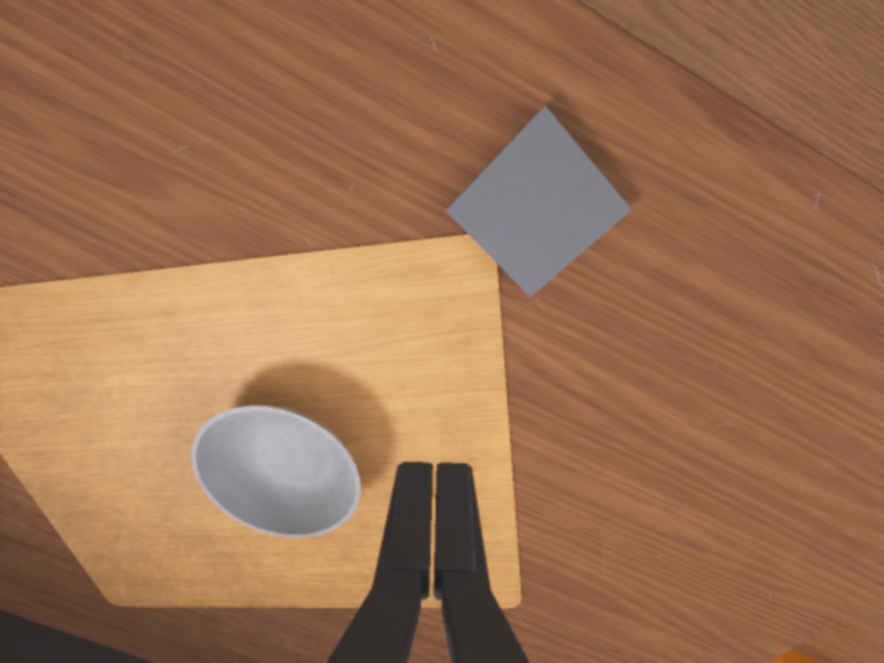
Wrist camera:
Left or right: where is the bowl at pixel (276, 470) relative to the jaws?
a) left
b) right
a
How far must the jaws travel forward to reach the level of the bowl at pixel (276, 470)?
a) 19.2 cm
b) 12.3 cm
b
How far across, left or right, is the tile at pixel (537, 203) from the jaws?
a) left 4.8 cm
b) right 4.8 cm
b
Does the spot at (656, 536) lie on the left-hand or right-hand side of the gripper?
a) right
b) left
a
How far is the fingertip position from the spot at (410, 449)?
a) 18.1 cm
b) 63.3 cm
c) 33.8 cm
a
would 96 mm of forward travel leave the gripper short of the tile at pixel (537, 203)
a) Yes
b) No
a
